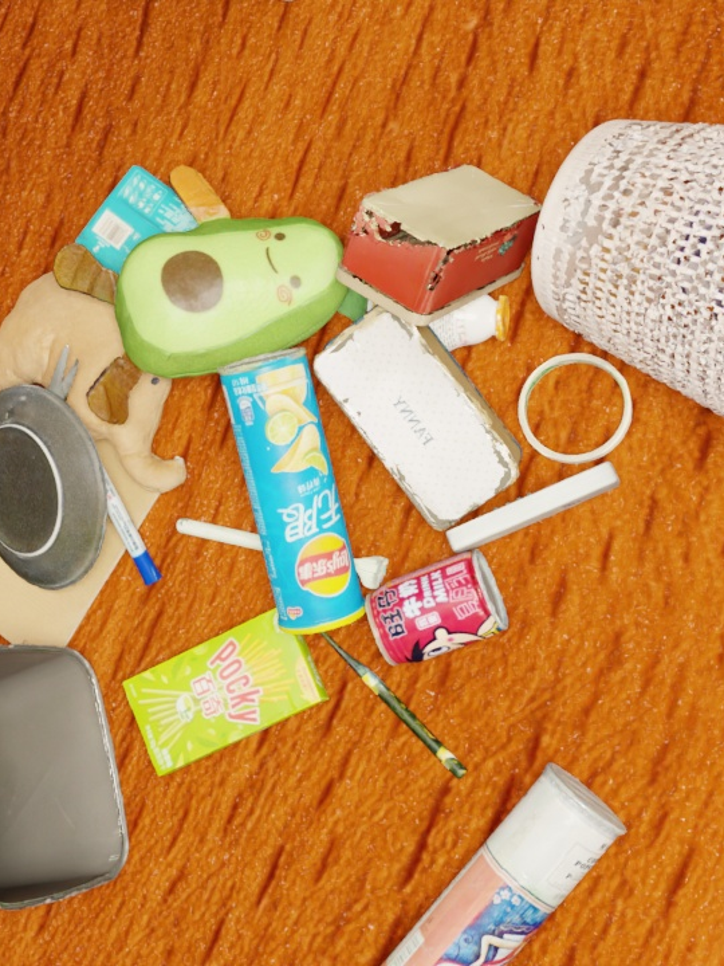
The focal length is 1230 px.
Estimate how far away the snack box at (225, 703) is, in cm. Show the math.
Opposite edges: (138, 727), (308, 647)
True size across the line of sight ≈ 15.4 cm
Size in the image = √((308 − 138)² + (727 − 647)²) = 188 px
Distance from the camera = focal length × true size ÷ size in the image = 1230 × 15.4 ÷ 188 = 100.8 cm
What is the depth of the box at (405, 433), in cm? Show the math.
Opposite edges: (350, 325), (484, 504)
True size across the line of sight ≈ 17.1 cm
Size in the image = √((484 − 350)² + (504 − 325)²) = 224 px
Distance from the camera = focal length × true size ÷ size in the image = 1230 × 17.1 ÷ 224 = 93.9 cm
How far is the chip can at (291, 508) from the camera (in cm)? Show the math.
Opposite edges: (259, 356), (324, 632)
True size across the line of sight ≈ 21.7 cm
Size in the image = √((324 − 259)² + (632 − 356)²) = 284 px
Distance from the camera = focal length × true size ÷ size in the image = 1230 × 21.7 ÷ 284 = 94.0 cm
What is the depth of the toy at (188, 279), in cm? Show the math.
Opposite edges: (87, 406), (349, 289)
True size across the line of sight ≈ 23.1 cm
Size in the image = √((349 − 87)² + (406 − 289)²) = 287 px
Distance from the camera = focal length × true size ÷ size in the image = 1230 × 23.1 ÷ 287 = 99.0 cm
